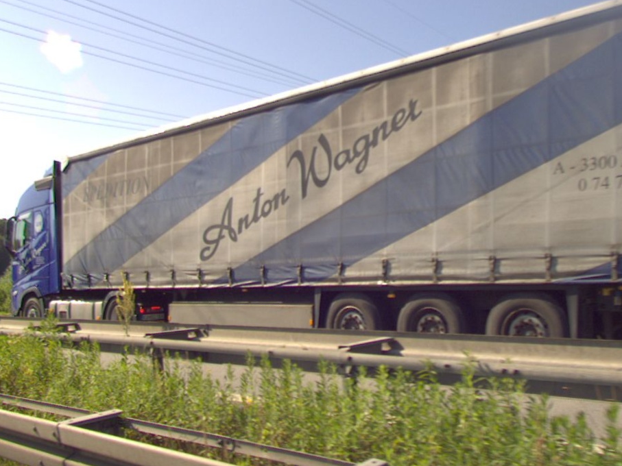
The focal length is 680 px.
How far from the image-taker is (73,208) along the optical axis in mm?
14799

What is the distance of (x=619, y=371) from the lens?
9.59 feet

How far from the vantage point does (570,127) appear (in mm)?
7583

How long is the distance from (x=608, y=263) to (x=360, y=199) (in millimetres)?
3475

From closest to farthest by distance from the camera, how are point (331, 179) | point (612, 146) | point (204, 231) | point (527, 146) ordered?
1. point (612, 146)
2. point (527, 146)
3. point (331, 179)
4. point (204, 231)

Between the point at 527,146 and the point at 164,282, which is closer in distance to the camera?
the point at 527,146

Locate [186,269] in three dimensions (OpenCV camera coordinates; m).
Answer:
(-2.16, 0.63, 11.87)

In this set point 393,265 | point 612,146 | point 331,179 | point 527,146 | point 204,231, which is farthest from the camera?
point 204,231

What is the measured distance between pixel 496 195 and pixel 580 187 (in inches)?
39.5

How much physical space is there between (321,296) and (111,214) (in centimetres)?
586

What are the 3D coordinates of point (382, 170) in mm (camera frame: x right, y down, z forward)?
(953, -808, 9247)

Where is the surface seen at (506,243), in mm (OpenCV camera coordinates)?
(2270, 126, 7940)

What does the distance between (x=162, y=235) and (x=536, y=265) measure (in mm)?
6978

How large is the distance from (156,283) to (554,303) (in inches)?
291

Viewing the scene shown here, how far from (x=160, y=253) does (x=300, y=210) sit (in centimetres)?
336

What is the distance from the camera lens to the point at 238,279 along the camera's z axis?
10981 millimetres

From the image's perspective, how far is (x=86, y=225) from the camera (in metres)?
14.3

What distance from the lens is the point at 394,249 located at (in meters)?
9.01

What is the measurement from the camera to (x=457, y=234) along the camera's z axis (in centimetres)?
838

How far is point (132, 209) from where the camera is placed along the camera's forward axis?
13114 millimetres

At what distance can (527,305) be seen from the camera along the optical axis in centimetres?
783

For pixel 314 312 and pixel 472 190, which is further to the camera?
pixel 314 312

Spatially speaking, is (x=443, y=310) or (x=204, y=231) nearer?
(x=443, y=310)
